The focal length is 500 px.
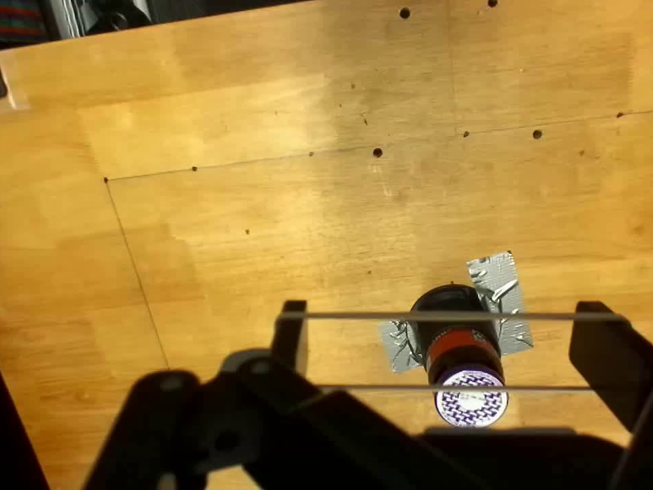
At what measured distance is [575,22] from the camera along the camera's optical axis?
44.6 cm

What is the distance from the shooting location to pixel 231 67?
50.0 cm

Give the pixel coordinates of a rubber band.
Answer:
[352,316]

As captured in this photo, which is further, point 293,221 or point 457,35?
point 293,221

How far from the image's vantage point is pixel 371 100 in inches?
19.48

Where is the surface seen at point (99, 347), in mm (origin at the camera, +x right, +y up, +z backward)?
(-288, -131, -647)

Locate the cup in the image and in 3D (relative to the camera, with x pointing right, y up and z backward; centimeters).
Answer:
[463,357], at (12.3, -10.1, -44.2)

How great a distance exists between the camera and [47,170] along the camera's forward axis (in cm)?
56.6

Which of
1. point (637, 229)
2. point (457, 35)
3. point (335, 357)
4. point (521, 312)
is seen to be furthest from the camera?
point (335, 357)

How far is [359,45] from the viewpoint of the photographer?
47.7cm

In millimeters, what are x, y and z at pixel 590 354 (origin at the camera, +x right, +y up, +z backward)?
(78, -33, -145)

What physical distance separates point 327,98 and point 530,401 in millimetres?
429

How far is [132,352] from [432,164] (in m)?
0.439

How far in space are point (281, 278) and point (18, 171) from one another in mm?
315

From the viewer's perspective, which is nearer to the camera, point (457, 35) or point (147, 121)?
point (457, 35)

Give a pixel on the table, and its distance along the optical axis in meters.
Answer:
[249, 265], 0.578 meters

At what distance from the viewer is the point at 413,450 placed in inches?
3.18

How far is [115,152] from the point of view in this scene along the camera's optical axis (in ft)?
1.796

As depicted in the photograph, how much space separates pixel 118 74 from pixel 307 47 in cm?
19.6

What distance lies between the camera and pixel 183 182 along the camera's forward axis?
0.550 m
